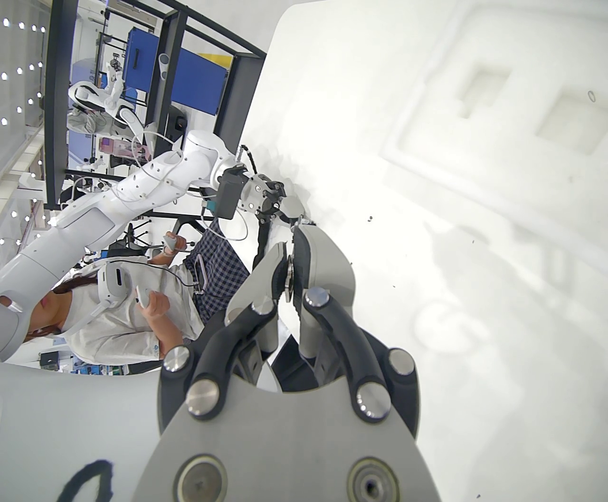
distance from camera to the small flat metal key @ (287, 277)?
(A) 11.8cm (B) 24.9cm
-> (A)
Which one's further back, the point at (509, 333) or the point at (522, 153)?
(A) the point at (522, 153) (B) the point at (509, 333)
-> (B)
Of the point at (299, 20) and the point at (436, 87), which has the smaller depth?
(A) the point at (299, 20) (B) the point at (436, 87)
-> (B)
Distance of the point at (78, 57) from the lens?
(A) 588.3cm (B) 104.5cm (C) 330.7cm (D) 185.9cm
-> (C)
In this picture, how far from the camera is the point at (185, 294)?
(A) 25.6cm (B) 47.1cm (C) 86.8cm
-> (C)
